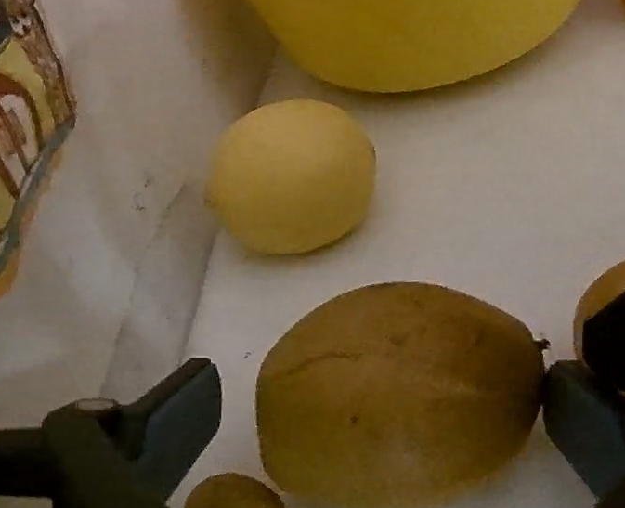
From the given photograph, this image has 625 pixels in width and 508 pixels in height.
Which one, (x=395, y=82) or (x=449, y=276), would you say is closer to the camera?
(x=449, y=276)

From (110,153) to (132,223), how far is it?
2.3cm

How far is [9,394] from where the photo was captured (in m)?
0.134

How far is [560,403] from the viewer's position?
129mm

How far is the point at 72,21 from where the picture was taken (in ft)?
0.651

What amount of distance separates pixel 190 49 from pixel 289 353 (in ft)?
0.635

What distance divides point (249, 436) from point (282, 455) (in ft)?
0.180

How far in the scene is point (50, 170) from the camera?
0.171m

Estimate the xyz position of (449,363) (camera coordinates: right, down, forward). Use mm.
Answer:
(28, 22, 137)

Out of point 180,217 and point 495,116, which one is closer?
point 180,217

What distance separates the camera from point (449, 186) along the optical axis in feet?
0.845

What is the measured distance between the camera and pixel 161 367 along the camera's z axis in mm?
218

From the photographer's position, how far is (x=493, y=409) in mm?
136

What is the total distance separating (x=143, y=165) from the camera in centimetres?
23.2

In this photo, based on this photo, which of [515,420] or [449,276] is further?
[449,276]

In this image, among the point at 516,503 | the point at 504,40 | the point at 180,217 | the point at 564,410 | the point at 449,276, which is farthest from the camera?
the point at 504,40

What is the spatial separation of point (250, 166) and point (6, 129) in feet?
0.301

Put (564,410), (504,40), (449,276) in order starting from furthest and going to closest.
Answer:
1. (504,40)
2. (449,276)
3. (564,410)

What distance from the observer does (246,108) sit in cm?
34.8

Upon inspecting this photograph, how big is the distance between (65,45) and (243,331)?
110 millimetres

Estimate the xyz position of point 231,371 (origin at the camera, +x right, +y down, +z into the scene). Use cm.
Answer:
(-2.6, 3.8, 22.0)

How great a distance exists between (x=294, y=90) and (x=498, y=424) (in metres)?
0.255

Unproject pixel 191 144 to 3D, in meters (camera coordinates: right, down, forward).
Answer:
(-0.050, -0.044, 0.278)
